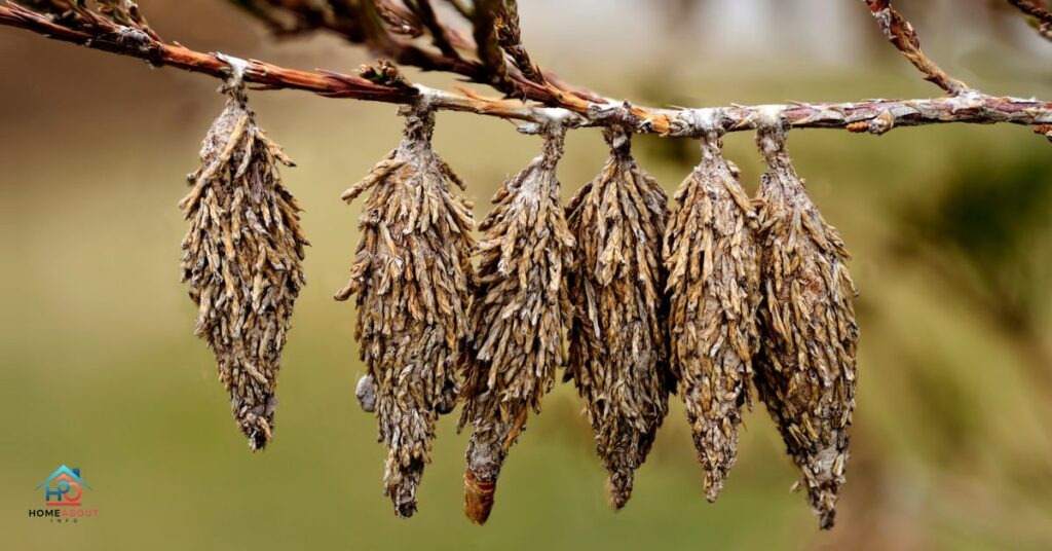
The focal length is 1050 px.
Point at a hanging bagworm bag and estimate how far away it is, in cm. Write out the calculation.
Pixel: (411, 299)
Opposite edges: (405, 514), (418, 107)
Size in pixels = √((418 − 405)² + (514 − 107)²) = 407 px
True size ≈ 4.5 cm
Distance from the camera = focal length × true size / size in pixels = 1050 × 4.5 / 407 = 11.6 cm
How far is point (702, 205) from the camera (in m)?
0.120
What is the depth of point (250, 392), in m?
0.116
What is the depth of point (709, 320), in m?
0.120
